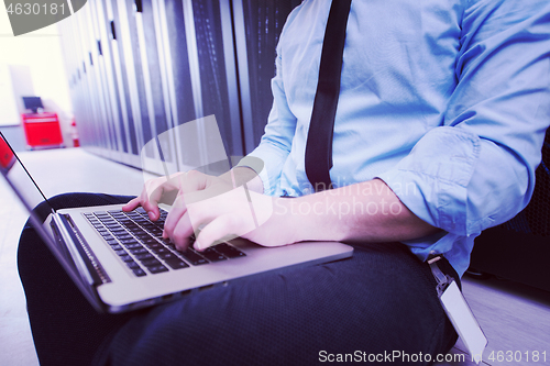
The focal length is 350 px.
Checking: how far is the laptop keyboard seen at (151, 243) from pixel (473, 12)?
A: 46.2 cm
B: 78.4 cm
A
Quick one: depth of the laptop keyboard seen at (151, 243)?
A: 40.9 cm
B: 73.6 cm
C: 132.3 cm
A
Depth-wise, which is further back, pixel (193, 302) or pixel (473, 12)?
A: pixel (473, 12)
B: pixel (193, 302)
A
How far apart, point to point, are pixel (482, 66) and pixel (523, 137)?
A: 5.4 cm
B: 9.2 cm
B
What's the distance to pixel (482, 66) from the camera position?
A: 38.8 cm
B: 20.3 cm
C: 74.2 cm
A
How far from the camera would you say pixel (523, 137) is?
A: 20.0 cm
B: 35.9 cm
B
